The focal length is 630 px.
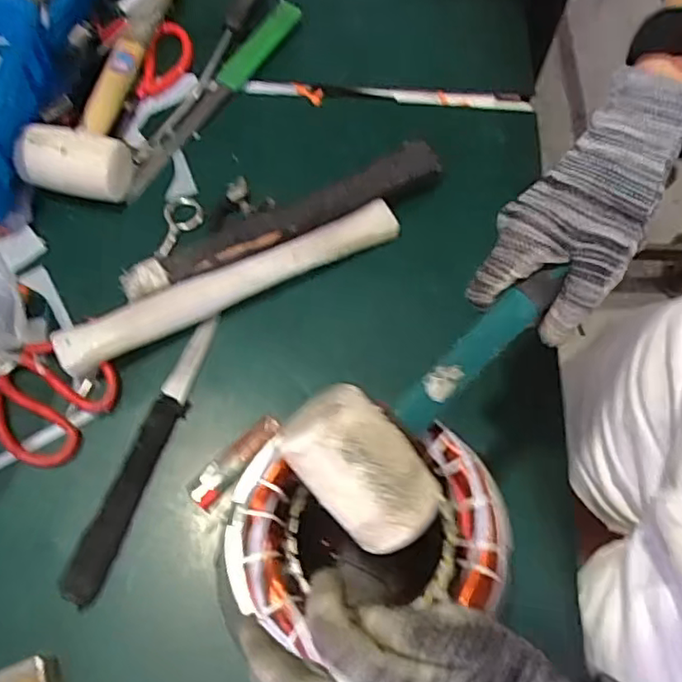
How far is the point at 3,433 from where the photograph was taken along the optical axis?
0.487 m

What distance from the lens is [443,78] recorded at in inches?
28.73

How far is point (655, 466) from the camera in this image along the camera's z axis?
0.481 meters

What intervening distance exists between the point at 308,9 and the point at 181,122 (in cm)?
19.4

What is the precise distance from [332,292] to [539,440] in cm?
20.9

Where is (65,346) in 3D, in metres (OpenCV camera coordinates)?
(-0.210, 0.004, 0.483)

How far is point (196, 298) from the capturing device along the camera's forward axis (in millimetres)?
510

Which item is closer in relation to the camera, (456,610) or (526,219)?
(456,610)

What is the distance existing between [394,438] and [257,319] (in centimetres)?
26.5

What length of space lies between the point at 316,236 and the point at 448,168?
0.140 metres

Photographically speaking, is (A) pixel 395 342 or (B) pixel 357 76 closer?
(A) pixel 395 342

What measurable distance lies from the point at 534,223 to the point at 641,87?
0.081 meters

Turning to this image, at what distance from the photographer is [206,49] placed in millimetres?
673

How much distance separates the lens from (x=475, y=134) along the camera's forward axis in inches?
23.62

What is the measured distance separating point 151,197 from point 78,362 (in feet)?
0.564

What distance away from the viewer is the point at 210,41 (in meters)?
0.668

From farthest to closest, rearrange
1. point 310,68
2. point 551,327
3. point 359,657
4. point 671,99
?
point 310,68 > point 551,327 > point 671,99 > point 359,657

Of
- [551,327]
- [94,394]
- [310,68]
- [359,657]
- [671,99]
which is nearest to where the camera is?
[359,657]

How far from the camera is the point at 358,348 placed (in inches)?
21.28

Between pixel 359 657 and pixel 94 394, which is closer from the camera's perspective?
pixel 359 657

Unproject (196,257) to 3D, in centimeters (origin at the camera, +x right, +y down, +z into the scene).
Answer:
(-12.3, -7.1, 53.7)

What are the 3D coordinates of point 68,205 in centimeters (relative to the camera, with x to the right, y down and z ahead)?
(-24.4, -12.2, 56.7)

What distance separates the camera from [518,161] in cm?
59.2
